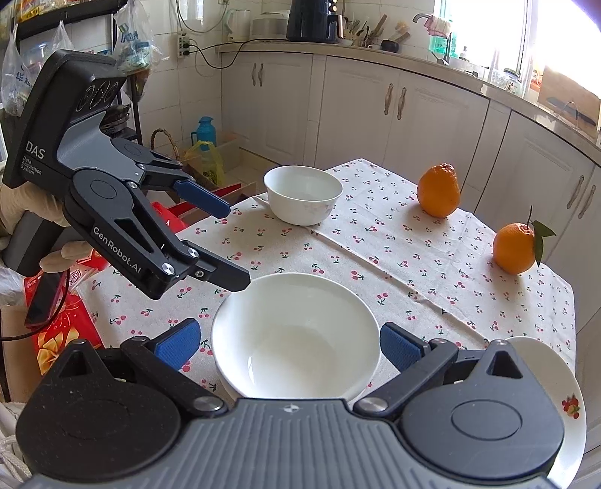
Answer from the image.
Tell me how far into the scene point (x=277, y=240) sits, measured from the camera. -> It's 36.3 cm away.
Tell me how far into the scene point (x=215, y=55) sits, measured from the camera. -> It's 141.4 cm away.
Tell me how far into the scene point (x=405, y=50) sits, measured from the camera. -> It's 114.8 cm away.
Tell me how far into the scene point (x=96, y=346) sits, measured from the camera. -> It's 34.5 cm away.
